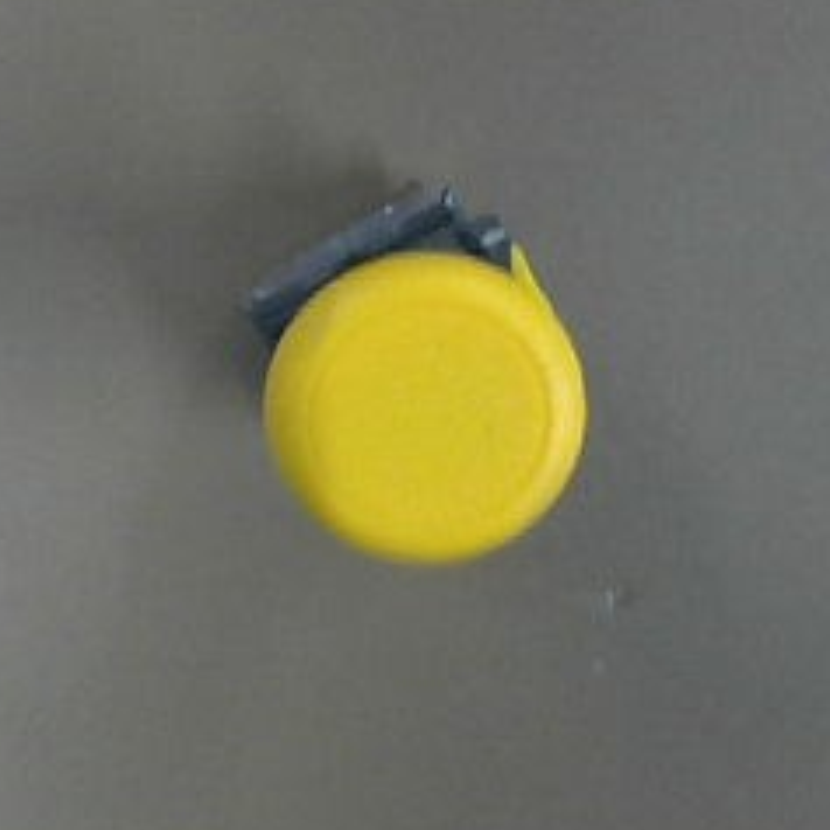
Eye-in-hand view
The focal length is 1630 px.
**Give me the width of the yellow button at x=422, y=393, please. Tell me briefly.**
The width across the yellow button at x=422, y=393 works out to 0.039 m.

